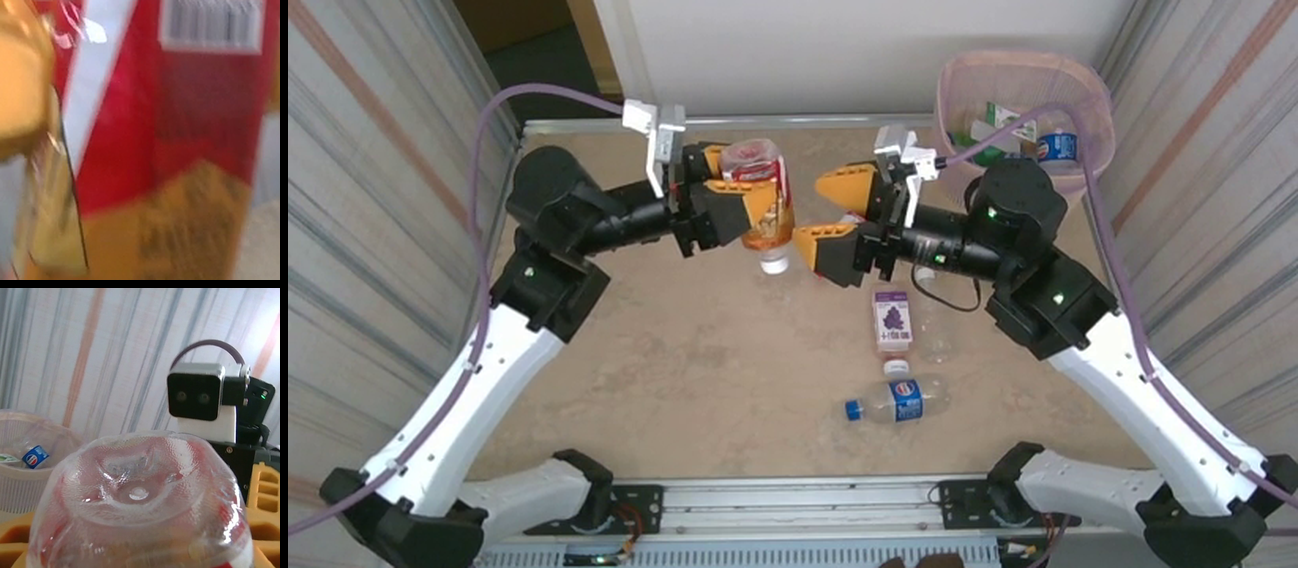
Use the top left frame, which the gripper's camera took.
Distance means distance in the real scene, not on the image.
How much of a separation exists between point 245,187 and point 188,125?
2.3 centimetres

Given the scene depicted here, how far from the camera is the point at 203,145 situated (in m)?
0.107

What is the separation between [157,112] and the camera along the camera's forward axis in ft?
0.329

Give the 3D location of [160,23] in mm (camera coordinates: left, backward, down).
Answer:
(-4, -96, -21)

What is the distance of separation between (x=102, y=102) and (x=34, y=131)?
0.017 meters

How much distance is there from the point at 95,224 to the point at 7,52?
3.8 cm

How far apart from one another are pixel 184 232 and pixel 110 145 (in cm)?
2.6

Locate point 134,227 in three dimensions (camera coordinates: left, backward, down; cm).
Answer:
(0.1, -10.7, 1.7)

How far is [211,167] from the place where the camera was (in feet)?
0.360

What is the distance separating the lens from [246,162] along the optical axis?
0.374 feet

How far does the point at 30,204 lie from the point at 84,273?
0.060ft

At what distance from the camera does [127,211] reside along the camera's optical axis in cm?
10.6

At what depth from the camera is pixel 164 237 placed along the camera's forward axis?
11.1cm

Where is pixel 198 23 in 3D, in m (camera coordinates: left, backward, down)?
(-0.011, -0.100, -0.022)

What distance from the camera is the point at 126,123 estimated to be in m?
0.099

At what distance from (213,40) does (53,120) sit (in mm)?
35

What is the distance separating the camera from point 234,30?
10.4cm

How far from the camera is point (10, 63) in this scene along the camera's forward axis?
10.5 cm
